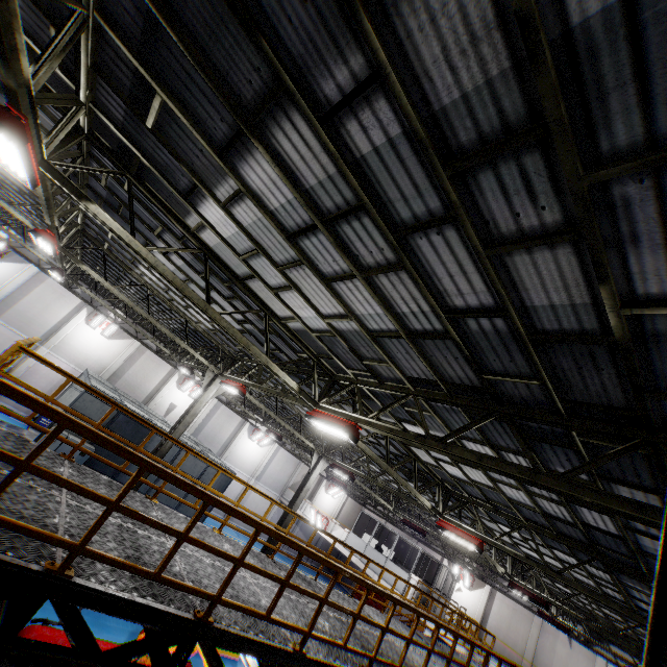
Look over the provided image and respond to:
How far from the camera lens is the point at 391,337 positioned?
234 inches

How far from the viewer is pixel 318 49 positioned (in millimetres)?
2846

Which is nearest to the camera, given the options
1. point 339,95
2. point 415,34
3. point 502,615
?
point 415,34

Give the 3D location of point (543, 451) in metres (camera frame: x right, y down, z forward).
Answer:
(4.04, 2.27, 6.41)

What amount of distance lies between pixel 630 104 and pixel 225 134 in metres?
4.07

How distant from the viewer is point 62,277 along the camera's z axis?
15.5 metres

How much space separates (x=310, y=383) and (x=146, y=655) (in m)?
8.08

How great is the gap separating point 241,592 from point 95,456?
4.02m

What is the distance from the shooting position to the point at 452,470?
35.7 ft

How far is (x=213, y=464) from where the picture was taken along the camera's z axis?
845cm

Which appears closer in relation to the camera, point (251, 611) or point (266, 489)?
point (251, 611)

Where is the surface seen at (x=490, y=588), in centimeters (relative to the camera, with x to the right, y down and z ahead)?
(1342, 2180, 2853)

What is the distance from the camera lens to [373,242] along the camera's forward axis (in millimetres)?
4363

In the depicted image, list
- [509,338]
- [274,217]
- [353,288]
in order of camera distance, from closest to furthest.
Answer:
[509,338] → [274,217] → [353,288]

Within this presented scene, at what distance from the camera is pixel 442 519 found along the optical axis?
12516 mm

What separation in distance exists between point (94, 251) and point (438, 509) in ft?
57.9

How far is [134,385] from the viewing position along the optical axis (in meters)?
26.3

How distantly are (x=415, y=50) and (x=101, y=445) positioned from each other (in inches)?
190

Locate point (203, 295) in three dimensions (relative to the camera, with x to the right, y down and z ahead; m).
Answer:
(-4.11, -1.21, 10.57)

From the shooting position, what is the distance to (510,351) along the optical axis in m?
4.61

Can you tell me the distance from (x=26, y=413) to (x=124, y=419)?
35.3 feet

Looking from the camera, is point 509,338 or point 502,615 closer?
point 509,338
